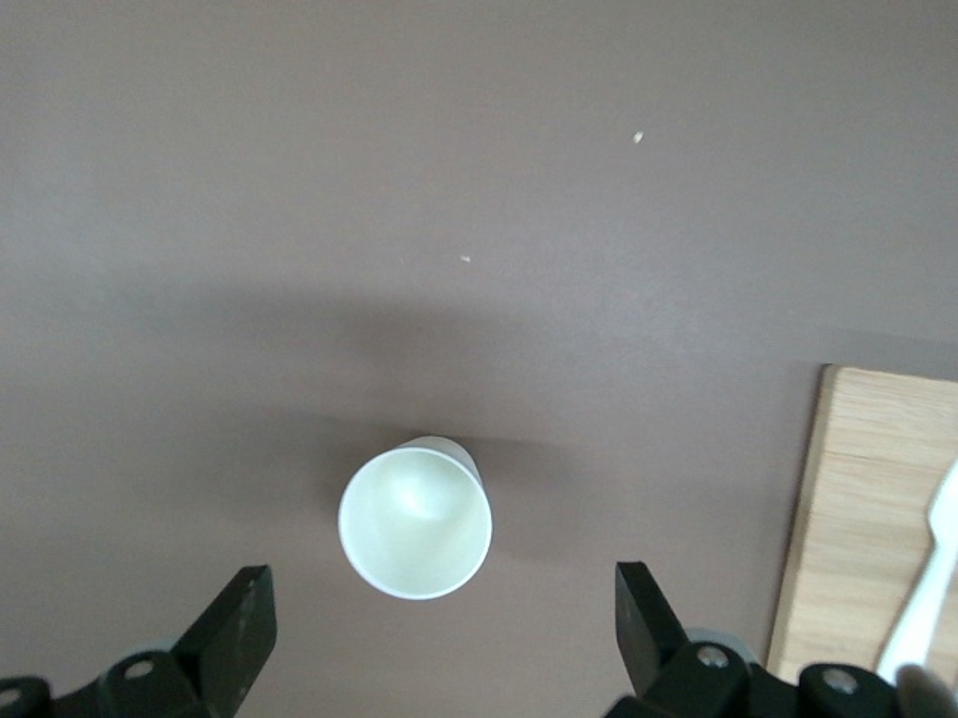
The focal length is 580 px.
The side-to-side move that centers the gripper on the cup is 3.0cm to the left.
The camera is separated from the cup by 36.0cm.
